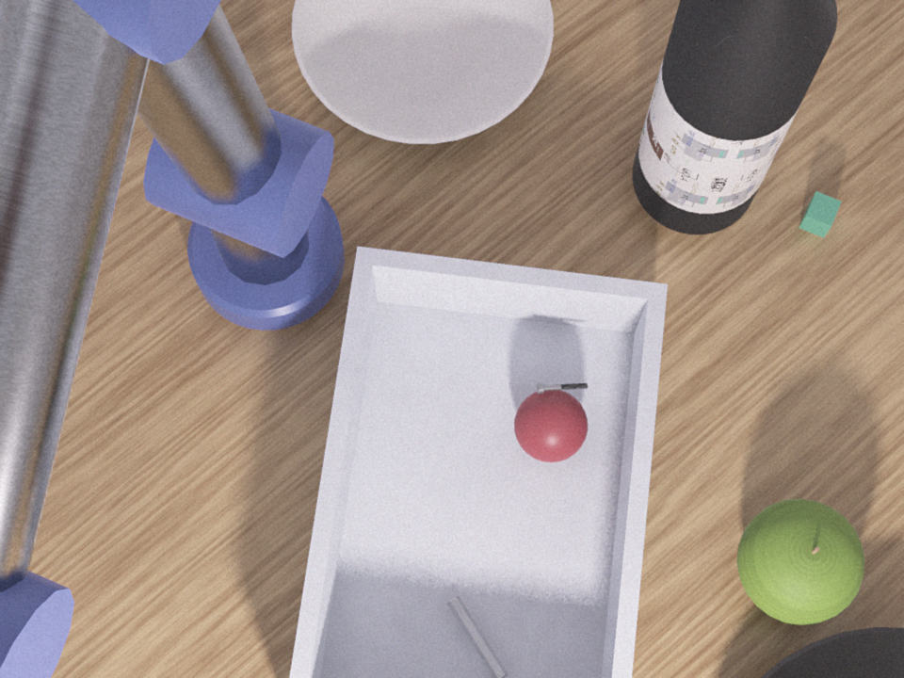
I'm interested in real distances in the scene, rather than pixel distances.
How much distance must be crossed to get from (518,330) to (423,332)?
0.065 metres

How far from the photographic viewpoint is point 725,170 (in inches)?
37.47

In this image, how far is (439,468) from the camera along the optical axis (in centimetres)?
100.4

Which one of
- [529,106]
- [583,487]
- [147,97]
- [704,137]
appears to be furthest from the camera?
[529,106]

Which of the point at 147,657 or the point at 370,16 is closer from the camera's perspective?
the point at 147,657

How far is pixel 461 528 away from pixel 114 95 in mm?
475

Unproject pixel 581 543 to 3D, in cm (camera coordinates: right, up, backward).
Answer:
(8.5, -13.4, -98.9)

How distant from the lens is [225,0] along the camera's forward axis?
111.1 centimetres

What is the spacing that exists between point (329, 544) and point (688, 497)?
247 mm

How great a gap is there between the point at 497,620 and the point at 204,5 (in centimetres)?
49.6

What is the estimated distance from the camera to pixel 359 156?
3.525 ft

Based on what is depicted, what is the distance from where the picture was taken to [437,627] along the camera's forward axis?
38.31 inches

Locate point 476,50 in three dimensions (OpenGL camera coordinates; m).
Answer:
(0.017, 0.209, -1.095)

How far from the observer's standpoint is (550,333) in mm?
1032

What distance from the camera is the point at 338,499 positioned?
936 mm

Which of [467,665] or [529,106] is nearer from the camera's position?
[467,665]

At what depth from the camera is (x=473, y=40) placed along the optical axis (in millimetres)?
1098
